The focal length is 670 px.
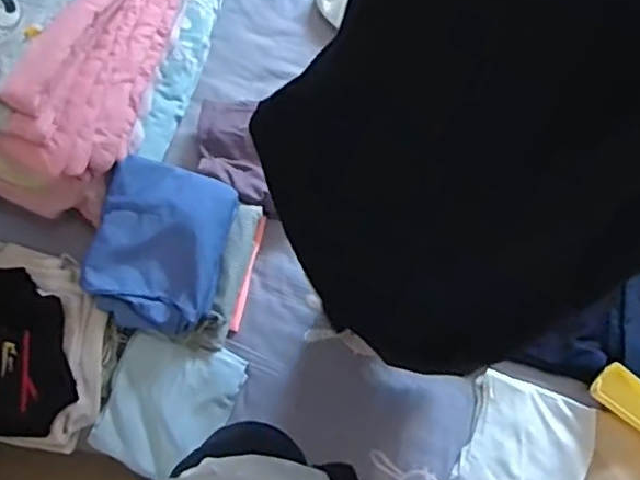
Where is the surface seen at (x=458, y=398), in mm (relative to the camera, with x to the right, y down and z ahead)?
(206, 235, 991)

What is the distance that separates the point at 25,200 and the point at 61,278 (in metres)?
0.12

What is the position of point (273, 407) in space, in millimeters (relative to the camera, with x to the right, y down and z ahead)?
(-68, 246, 991)

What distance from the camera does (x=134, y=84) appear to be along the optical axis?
0.96 meters

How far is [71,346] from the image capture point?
0.96 meters

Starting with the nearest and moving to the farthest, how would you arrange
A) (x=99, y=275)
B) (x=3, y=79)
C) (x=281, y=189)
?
(x=281, y=189)
(x=3, y=79)
(x=99, y=275)

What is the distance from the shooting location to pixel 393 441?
98.3 cm

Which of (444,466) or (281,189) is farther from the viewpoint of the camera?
(444,466)

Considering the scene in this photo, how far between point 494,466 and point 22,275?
28.89 inches

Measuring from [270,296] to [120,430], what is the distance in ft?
0.95

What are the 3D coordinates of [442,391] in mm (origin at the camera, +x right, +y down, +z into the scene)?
(181, 225, 992)

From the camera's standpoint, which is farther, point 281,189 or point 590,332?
point 590,332

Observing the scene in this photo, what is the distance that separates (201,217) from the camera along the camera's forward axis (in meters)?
0.97

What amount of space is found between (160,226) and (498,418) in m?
0.57

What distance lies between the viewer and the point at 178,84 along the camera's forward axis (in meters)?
1.12

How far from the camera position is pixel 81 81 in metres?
0.88

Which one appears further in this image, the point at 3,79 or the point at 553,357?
the point at 553,357

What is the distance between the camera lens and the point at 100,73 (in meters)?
0.90

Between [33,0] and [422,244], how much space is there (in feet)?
2.28

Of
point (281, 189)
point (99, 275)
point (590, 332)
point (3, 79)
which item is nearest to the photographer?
point (281, 189)

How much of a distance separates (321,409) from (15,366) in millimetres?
431

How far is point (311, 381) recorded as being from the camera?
3.268 feet

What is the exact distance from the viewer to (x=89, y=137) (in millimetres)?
895
